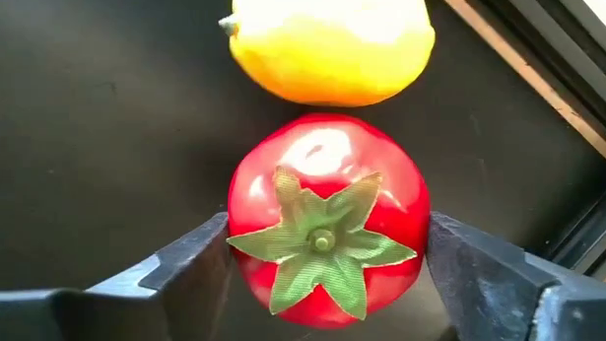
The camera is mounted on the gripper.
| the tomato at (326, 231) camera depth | 8.8 cm. |
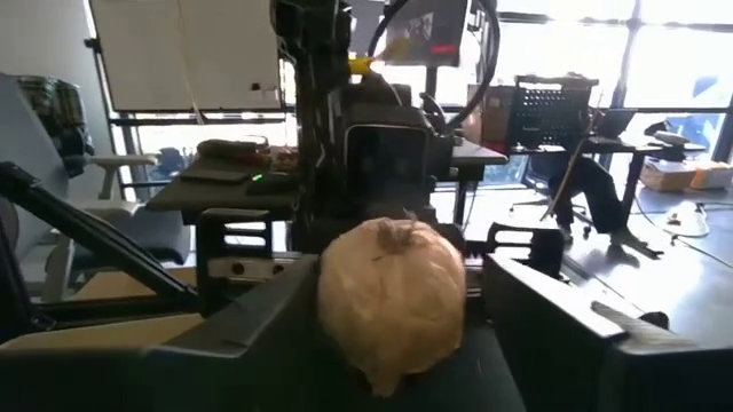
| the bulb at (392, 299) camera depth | 9.4 cm. |
